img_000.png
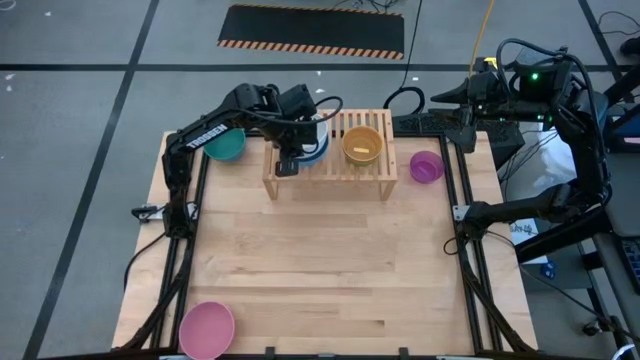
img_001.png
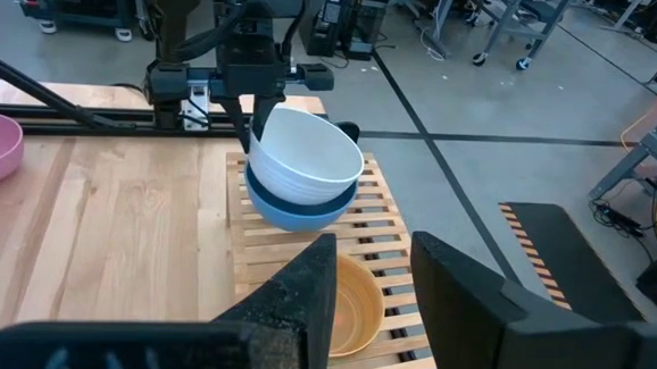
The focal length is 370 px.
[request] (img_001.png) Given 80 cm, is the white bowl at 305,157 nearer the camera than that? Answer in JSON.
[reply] {"value": true}
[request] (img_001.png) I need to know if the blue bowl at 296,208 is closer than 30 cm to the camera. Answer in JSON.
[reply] {"value": false}
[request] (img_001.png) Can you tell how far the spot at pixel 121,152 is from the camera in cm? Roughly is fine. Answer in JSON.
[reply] {"value_cm": 76}
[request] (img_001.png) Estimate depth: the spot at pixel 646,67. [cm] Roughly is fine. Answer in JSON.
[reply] {"value_cm": 469}
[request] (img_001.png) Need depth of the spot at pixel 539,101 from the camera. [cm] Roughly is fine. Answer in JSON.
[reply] {"value_cm": 333}
